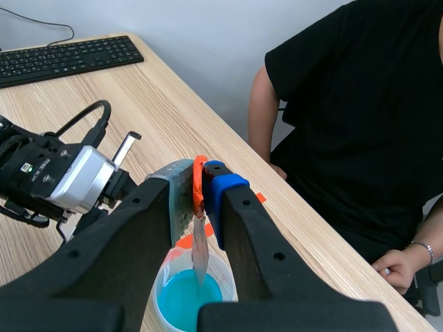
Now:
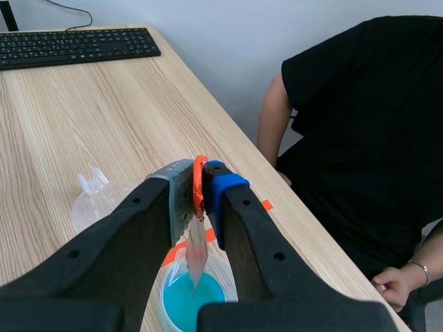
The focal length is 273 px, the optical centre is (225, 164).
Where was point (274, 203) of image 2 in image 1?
[267, 196]
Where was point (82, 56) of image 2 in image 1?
[65, 69]
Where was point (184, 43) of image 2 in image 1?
[167, 47]
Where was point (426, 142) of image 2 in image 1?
[415, 120]
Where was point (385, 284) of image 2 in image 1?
[388, 268]
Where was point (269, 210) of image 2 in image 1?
[263, 202]
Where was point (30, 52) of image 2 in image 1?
[13, 70]
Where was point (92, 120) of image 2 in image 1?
[79, 131]
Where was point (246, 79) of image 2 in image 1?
[232, 77]
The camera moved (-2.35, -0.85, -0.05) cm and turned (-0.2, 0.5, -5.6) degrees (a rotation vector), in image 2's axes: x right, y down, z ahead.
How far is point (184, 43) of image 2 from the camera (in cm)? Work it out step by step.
Same point in image 1: (167, 47)
Lens distortion: small
With the camera's turn undone = (167, 47) rotated by (0.2, -0.5, 5.6) degrees = (176, 40)
Shift in x = 176 − 184 = -8 px, too small to triangulate
Depth ≈ 82.0 cm
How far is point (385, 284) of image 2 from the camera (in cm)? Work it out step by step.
Same point in image 1: (388, 268)
Lens distortion: small
With the camera's turn undone = (388, 268) rotated by (0.2, -0.5, 5.6) degrees = (374, 282)
Shift in x = 374 − 385 = -11 px
Pixels from centre = 374 − 225 = 149 px
Depth = (focal length × move right − pixels from centre × move ahead) ÷ shift = (273 × (-2.35) − 149 × (-0.05)) ÷ (-11) = (-641.55 − (-7.45)) ÷ (-11) = -634.1 ÷ (-11) = 57.6 cm
